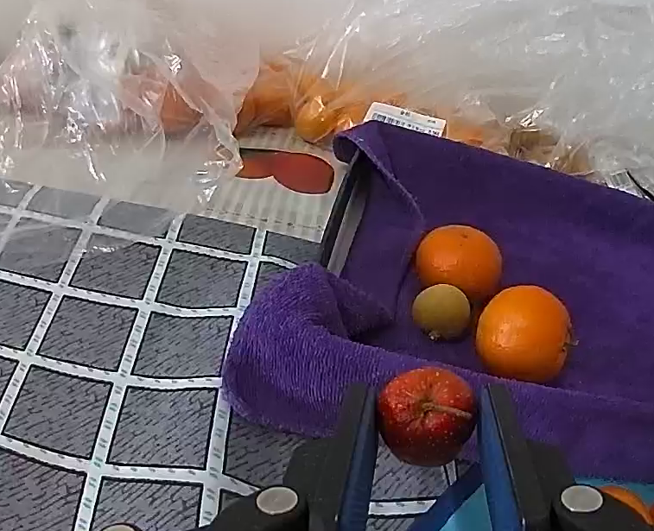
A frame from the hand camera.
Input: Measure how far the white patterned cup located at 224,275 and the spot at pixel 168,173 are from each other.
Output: can't see any white patterned cup
